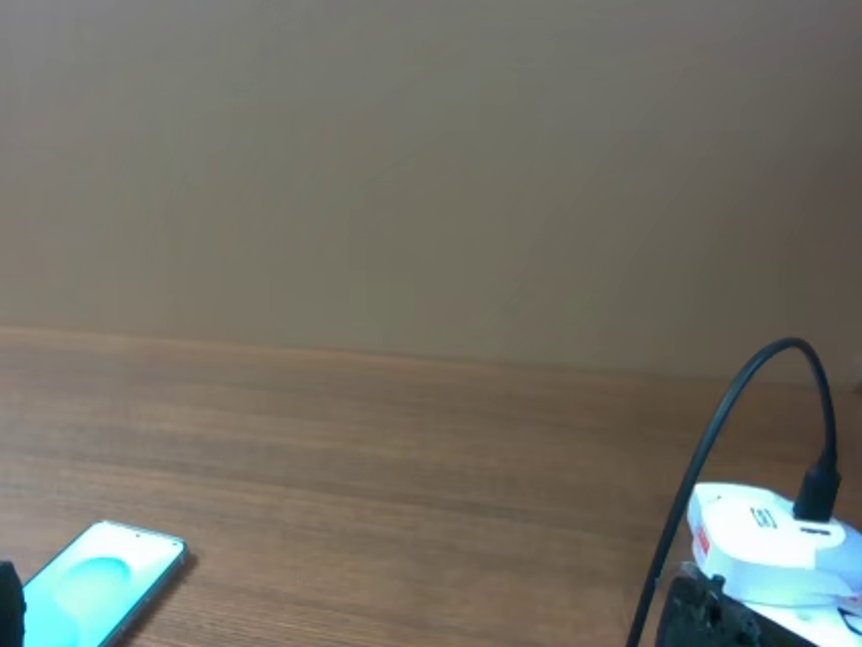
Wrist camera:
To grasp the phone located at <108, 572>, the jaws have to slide left.
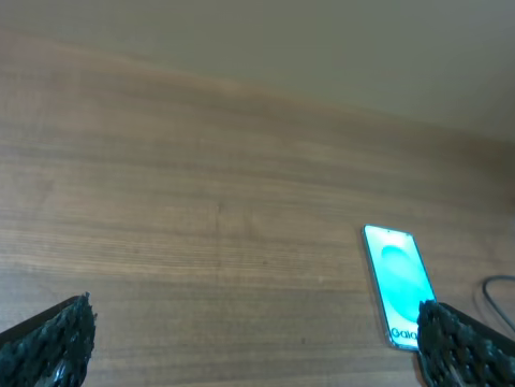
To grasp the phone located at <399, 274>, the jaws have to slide right.
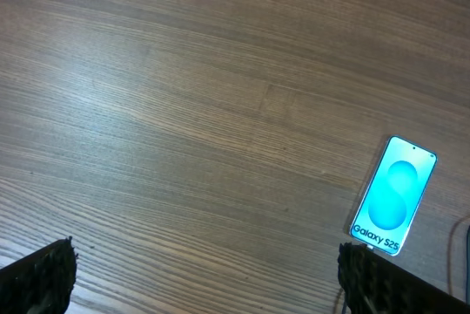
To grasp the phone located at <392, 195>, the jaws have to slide right.
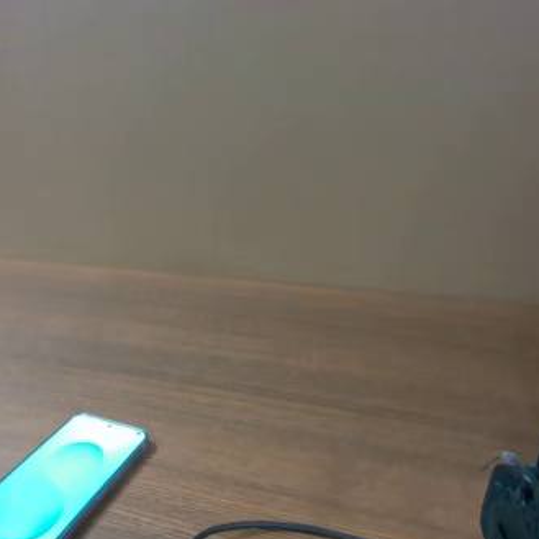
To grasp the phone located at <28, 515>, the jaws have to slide left.
